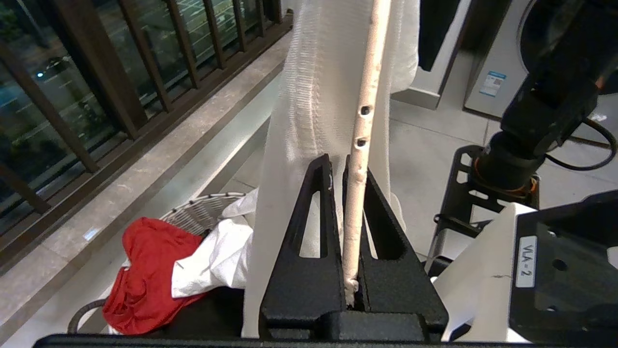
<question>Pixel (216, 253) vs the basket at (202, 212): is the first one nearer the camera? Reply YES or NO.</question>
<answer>YES</answer>
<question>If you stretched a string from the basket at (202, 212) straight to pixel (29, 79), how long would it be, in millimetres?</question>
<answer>Close to 417 mm.</answer>
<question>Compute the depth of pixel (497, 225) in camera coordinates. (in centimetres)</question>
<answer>It's roughly 27.6 cm from the lens.</answer>
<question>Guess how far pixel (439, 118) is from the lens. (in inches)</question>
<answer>58.8 in.</answer>
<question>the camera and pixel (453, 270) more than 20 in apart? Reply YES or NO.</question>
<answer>NO</answer>
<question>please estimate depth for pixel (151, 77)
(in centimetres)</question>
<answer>Roughly 82.7 cm.</answer>
